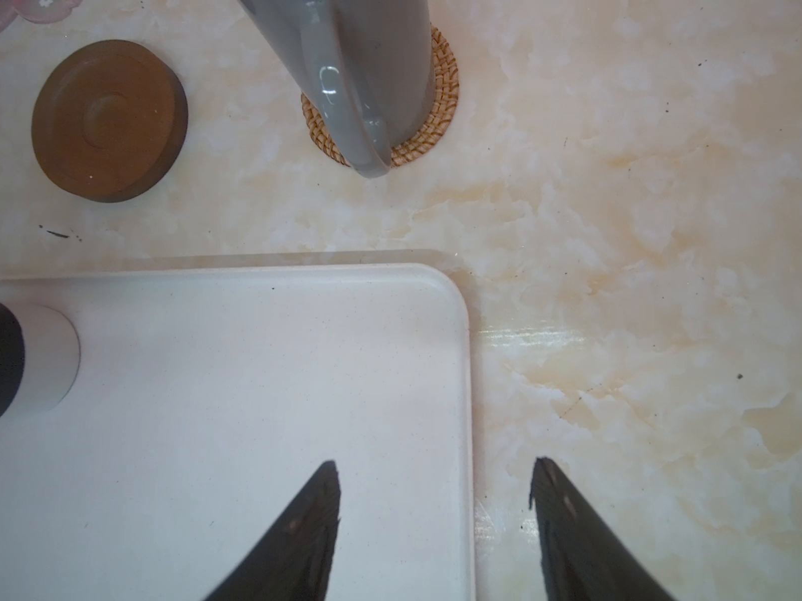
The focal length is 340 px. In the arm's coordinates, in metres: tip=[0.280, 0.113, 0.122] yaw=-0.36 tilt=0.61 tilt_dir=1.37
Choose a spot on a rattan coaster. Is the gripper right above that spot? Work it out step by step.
Rattan coaster: pixel (432, 130)
Going straight down, the gripper lands at: (450, 403)
Offset right in the image ≈ -0.010 m
Offset up in the image ≈ 0.160 m
Image right, in the arm's axes = (cos(yaw), sin(yaw)) = (cos(-0.36), sin(-0.36)) = (0.936, -0.352)
Image up, in the arm's axes = (-sin(yaw), cos(yaw)) = (0.352, 0.936)
Move = offset right × image right + offset up × image up = -0.010 × (0.936, -0.352) + 0.160 × (0.352, 0.936) = (0.047, 0.153) m
Target = tip + move = (0.280, 0.113) + (0.047, 0.153) = (0.327, 0.266) m
Length of the move = √(0.047² + 0.153²) = 0.160 m
Lined up (within 0.02 m)? 0.160 ≥ 0.02, so no
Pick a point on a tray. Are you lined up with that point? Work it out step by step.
Tray: pixel (248, 374)
Going straight down, the gripper lands at: (450, 403)
Offset right in the image ≈ -0.130 m
Offset up in the image ≈ 0.015 m
Image right, in the arm's axes = (cos(yaw), sin(yaw)) = (cos(-0.36), sin(-0.36)) = (0.936, -0.352)
Image up, in the arm's axes = (-sin(yaw), cos(yaw)) = (0.352, 0.936)
Move = offset right × image right + offset up × image up = -0.130 × (0.936, -0.352) + 0.015 × (0.352, 0.936) = (-0.116, 0.060) m
Target = tip + move = (0.280, 0.113) + (-0.116, 0.060) = (0.164, 0.173) m
Length of the move = √((-0.116)² + 0.060²) = 0.131 m
Lined up (within 0.02 m)? 0.131 ≥ 0.02, so no
